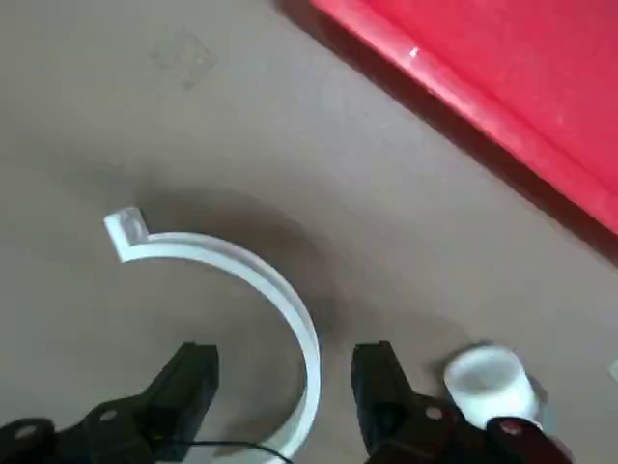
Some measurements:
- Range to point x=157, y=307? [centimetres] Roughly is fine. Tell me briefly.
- Point x=157, y=307 sits 22 centimetres from the camera.
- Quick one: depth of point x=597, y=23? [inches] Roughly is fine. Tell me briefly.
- Looking through the camera, point x=597, y=23 is about 7 inches away.
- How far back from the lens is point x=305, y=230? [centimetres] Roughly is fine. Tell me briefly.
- Seen from the camera, point x=305, y=230 lies at a depth of 21 centimetres.
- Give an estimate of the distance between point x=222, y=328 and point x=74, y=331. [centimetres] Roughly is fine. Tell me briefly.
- From point x=222, y=328 to point x=74, y=331 it is 9 centimetres.
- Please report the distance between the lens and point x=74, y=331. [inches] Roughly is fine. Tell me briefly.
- Point x=74, y=331 lies at roughly 9 inches from the camera.
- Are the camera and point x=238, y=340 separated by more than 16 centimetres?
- yes
